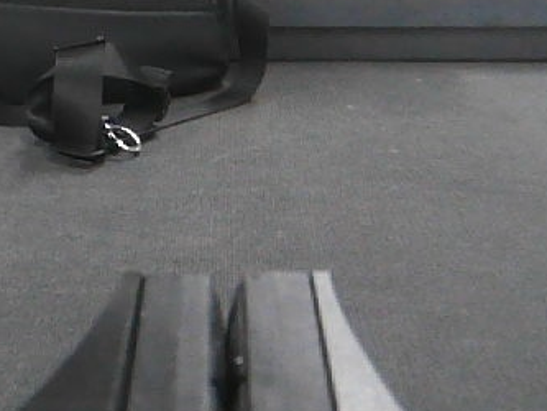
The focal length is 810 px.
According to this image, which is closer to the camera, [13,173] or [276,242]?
[276,242]

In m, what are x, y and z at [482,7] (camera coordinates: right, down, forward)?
(0.226, -0.215, 0.882)

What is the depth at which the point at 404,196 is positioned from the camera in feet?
1.929

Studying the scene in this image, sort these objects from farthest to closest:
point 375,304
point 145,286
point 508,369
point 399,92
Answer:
point 399,92 → point 375,304 → point 508,369 → point 145,286

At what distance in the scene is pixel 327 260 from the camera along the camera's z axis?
50.5cm

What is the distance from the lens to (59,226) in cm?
53.2

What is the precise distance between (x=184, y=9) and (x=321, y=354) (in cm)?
68.8

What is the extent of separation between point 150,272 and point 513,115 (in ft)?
1.343

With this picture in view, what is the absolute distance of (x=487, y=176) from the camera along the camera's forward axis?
2.039 feet

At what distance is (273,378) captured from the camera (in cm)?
8.8

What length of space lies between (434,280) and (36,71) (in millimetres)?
422

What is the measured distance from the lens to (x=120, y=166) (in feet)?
2.043

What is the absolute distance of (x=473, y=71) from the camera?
0.878 meters

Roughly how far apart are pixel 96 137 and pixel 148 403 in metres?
0.549

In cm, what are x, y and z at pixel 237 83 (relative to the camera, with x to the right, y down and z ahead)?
(-3.5, -11.9, 78.2)

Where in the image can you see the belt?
(79, 99)

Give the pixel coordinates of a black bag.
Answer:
(84, 40)

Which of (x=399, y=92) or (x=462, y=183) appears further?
(x=399, y=92)

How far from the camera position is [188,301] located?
9.8 centimetres
